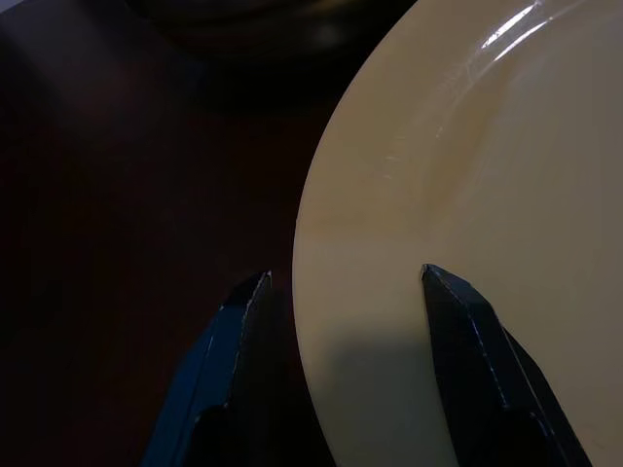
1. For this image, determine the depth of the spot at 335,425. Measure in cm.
About 8.9 cm.
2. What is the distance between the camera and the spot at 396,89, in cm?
About 12.1 cm.
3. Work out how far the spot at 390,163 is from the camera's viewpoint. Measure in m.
About 0.120 m.
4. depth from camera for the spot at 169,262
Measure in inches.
About 6.1 in.
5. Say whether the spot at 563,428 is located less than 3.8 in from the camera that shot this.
Yes.
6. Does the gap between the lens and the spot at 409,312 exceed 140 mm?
No.
